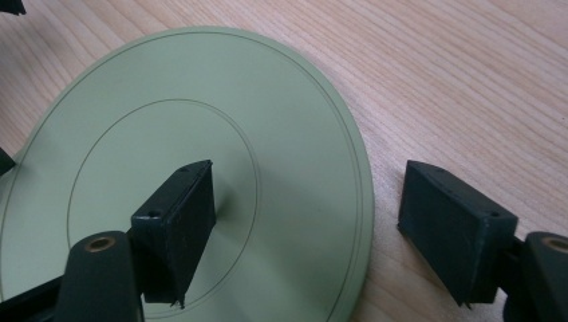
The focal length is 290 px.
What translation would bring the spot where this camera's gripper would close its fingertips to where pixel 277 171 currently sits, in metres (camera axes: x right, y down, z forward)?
(-0.011, -0.003, -0.007)

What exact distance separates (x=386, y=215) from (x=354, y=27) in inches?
3.25

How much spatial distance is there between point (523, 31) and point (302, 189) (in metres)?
0.107

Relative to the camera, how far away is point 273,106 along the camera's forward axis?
0.115 metres

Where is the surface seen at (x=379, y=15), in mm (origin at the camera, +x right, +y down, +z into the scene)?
(42, -64, 128)

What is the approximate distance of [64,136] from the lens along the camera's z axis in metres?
0.131

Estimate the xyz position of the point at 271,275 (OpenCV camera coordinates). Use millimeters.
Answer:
(-4, 34, 86)

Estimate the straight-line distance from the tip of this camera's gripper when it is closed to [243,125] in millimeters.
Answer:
32

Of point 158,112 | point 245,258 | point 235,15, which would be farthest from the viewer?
point 235,15

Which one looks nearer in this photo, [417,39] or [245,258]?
[245,258]

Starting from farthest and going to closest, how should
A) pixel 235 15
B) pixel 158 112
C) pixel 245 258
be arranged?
1. pixel 235 15
2. pixel 158 112
3. pixel 245 258

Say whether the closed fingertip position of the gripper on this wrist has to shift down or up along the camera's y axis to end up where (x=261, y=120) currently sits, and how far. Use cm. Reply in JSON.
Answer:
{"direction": "up", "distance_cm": 2.3}

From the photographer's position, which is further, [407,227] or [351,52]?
[351,52]

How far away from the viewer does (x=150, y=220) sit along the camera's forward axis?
60mm

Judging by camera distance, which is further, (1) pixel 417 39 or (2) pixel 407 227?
(1) pixel 417 39

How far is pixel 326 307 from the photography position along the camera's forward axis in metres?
0.081

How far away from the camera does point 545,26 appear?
0.110 metres

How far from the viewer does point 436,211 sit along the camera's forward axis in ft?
0.242

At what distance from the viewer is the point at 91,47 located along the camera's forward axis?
16.5cm

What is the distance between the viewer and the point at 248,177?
103 mm

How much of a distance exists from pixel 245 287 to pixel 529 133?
11.1 cm

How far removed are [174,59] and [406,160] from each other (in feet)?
0.333

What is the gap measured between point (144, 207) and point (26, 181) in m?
0.106

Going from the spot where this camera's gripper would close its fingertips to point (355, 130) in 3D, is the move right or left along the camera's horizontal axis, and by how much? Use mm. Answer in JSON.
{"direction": "right", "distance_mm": 17}

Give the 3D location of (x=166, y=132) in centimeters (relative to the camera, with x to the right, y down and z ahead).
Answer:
(-4.2, -1.0, 10.6)

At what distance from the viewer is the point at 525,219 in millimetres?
96

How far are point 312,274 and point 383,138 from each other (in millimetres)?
59
